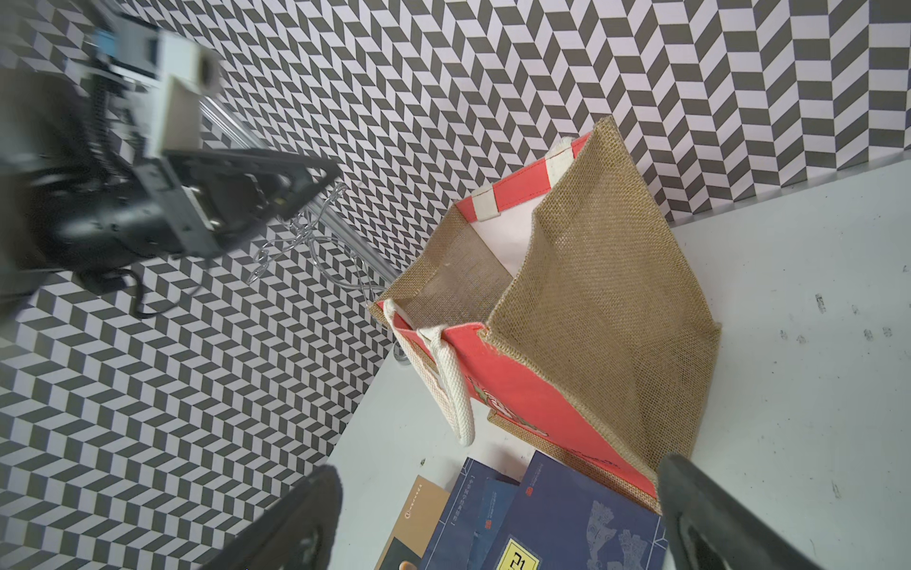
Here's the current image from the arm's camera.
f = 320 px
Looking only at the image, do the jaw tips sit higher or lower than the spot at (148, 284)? lower
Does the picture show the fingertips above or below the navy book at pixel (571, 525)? above
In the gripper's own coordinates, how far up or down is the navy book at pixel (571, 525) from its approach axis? 8.1 inches down
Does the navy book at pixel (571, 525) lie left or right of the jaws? right
